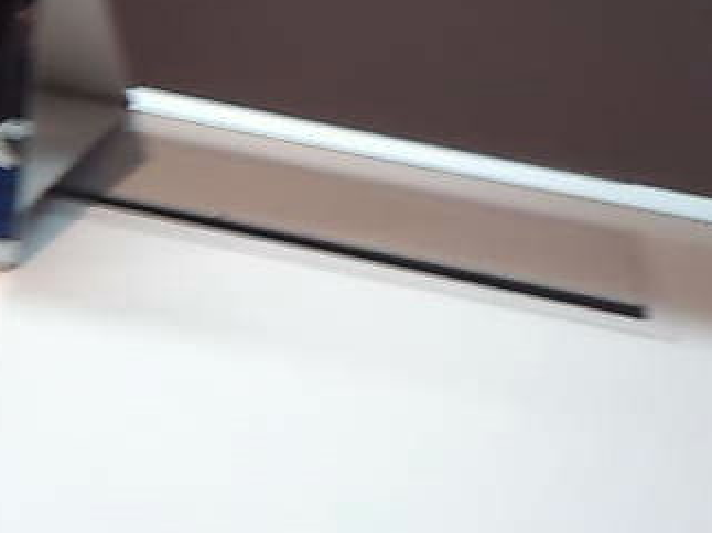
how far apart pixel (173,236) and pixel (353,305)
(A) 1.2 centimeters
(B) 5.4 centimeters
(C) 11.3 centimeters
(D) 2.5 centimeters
C

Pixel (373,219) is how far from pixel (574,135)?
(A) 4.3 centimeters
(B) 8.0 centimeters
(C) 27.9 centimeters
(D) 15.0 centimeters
D

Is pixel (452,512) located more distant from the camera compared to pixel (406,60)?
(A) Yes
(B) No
B

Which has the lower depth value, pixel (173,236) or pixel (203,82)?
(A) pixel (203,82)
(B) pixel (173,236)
B

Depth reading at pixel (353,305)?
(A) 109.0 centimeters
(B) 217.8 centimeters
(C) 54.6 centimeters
C

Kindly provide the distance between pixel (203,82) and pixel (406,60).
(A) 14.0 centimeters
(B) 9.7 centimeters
A

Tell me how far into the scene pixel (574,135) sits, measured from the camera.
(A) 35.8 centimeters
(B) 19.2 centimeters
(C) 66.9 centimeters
C

